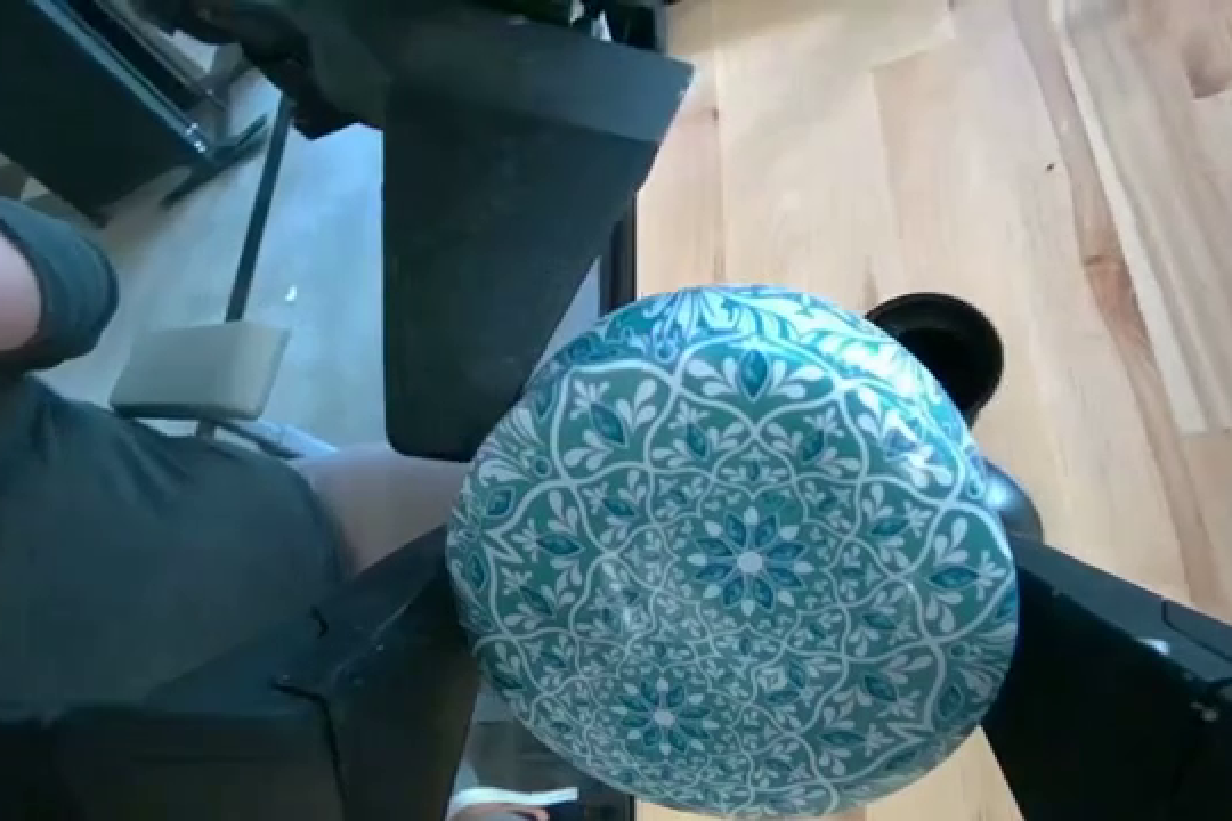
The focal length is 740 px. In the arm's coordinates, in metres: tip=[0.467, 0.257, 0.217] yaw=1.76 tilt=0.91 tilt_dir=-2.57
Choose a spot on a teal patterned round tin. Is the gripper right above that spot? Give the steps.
Teal patterned round tin: pixel (733, 548)
Where the gripper would land: (726, 533)
Offset right in the picture ≈ 0.010 m
Offset up in the picture ≈ -0.010 m
Picture right, in the arm's axes = (cos(yaw), sin(yaw)) = (cos(1.76), sin(1.76)) = (-0.188, 0.982)
Picture up, in the arm's axes = (-sin(yaw), cos(yaw)) = (-0.982, -0.188)
Move = offset right × picture right + offset up × picture up = 0.010 × (-0.188, 0.982) + (-0.010) × (-0.982, -0.188) = (0.008, 0.012) m
Target = tip + move = (0.467, 0.257) + (0.008, 0.012) = (0.475, 0.269) m
Length of the move = √(0.008² + 0.012²) = 0.014 m
Lined up (within 0.02 m)? 0.014 < 0.02, so yes
